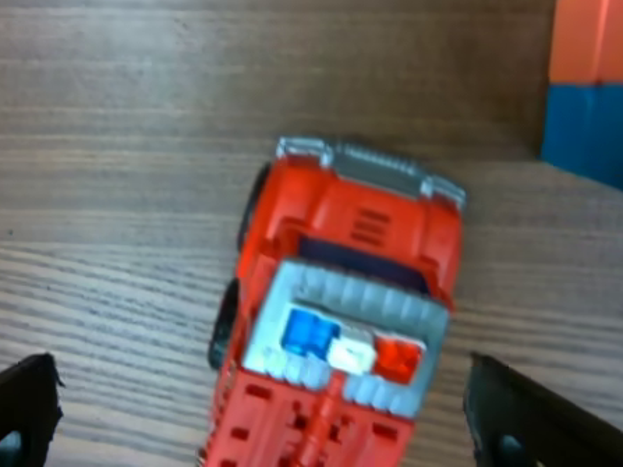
How much further along its pointing direction must the tool tip go to reach the level of the red truck at 340,300?
Answer: That'd be 8 mm.
sideways offset the red truck at 340,300 vs gripper
Answer: 17 mm to the right or so.
If I want the jaws centered on the red truck at 340,300 vertically in the wrist view, how far up or down do I go?
Answer: Estimate: 14 mm up.
